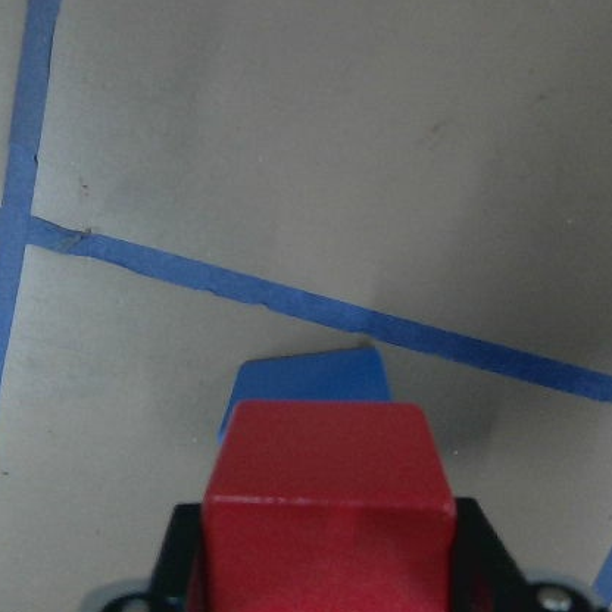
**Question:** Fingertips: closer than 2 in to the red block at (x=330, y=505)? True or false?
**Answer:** true

